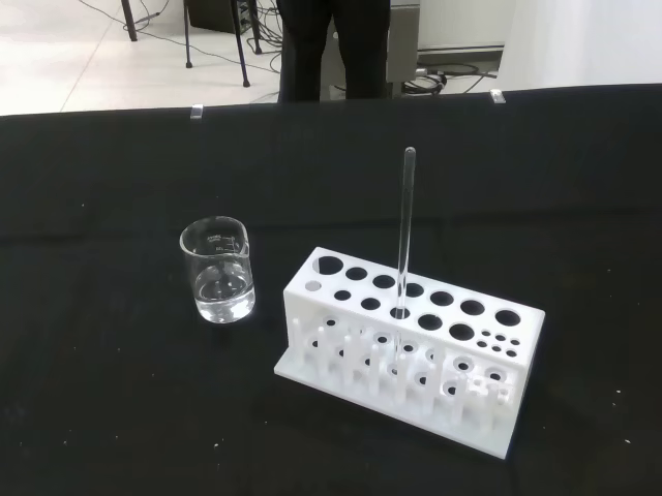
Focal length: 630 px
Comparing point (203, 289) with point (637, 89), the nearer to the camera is point (203, 289).
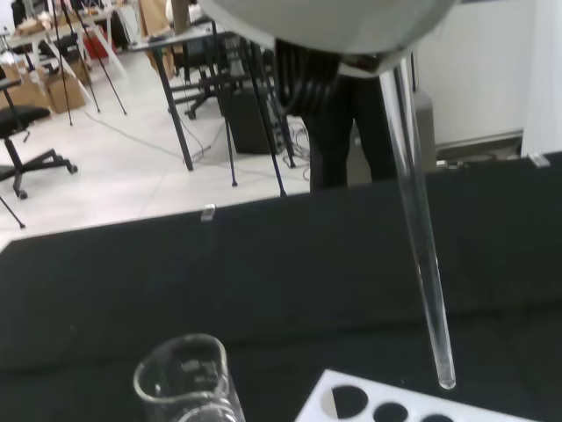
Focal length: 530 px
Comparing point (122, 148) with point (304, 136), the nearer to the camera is point (304, 136).
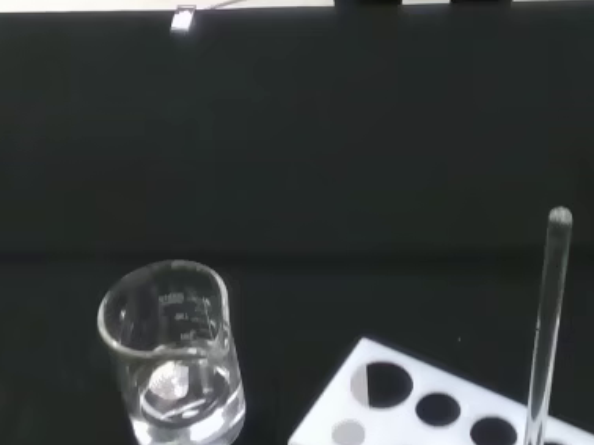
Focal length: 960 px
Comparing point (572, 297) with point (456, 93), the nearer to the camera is point (572, 297).
